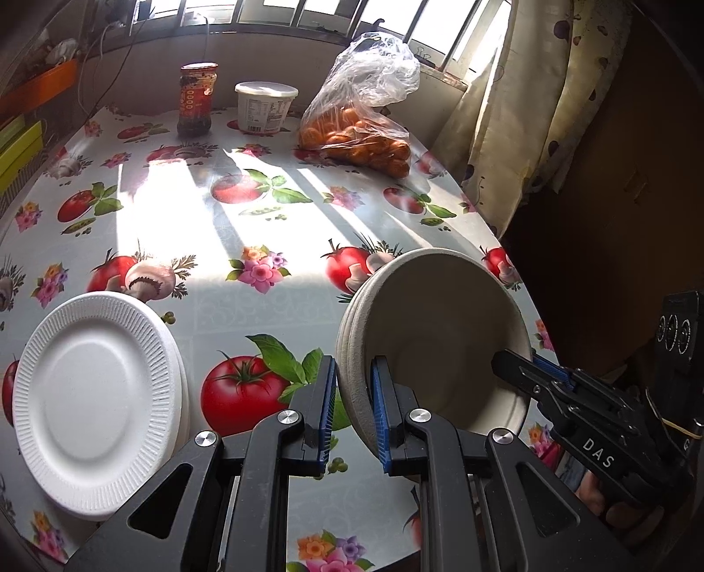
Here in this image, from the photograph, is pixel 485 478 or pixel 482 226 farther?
pixel 482 226

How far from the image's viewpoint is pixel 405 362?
0.170 meters

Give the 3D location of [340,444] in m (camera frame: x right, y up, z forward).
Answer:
(-0.007, -0.107, 0.174)

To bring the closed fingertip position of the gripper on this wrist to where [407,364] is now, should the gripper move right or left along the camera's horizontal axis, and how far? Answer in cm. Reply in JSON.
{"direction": "right", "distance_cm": 3.8}

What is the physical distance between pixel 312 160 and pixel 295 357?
328 mm

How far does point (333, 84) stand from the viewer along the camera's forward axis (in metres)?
0.343

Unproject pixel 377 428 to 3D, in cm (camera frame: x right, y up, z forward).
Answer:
(1.0, -4.7, 8.7)

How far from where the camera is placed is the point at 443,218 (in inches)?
16.04

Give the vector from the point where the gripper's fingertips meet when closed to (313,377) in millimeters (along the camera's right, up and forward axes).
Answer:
(-28, -28, 69)

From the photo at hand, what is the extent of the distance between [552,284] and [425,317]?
0.953 meters

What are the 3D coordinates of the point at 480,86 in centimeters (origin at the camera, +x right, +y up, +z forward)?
(34.7, 55.8, 49.9)

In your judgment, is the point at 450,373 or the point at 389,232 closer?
the point at 450,373

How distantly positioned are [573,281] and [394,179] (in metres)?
0.802

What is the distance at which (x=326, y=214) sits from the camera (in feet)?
1.049

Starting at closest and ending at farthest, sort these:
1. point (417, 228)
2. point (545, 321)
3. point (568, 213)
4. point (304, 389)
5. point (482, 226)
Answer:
point (304, 389) → point (417, 228) → point (482, 226) → point (568, 213) → point (545, 321)

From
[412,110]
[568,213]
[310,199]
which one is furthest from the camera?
[568,213]

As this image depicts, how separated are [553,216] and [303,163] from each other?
914mm

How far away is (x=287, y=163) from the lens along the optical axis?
0.369 metres

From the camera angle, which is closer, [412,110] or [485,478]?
[485,478]

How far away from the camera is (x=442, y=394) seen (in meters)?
0.168

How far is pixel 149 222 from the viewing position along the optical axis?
22.9 cm

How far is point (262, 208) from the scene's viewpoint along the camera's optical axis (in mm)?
292

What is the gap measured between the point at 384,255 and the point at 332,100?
11.50 inches

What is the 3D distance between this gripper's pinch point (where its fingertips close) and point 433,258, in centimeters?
7.8

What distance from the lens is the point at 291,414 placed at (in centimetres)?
8.0

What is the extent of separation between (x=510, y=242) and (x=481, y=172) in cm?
55.0

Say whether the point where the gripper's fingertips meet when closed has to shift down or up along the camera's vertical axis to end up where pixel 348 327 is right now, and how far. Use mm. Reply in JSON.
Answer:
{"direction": "up", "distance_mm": 21}
